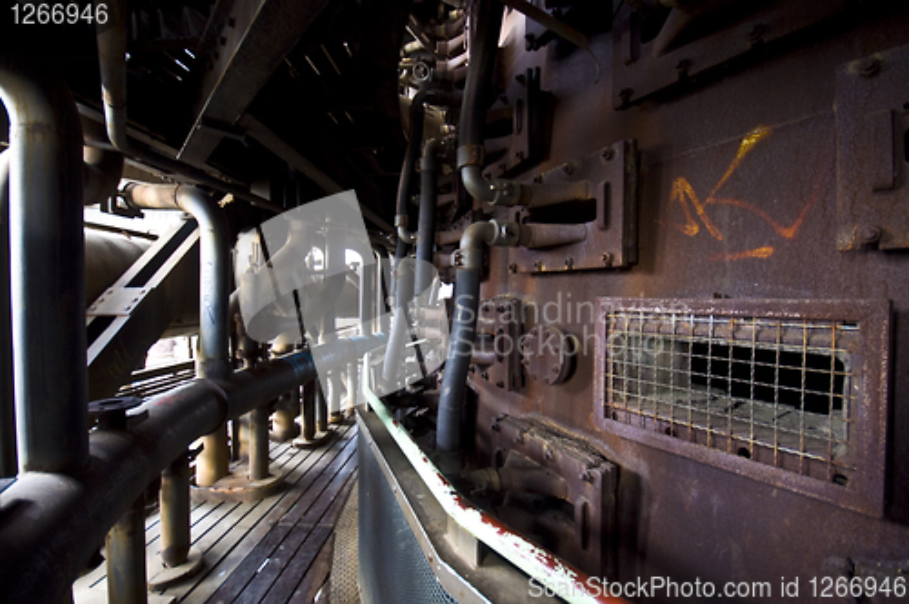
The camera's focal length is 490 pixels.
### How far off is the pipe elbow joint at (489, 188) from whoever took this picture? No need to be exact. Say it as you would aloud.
one hundred seventy-four centimetres

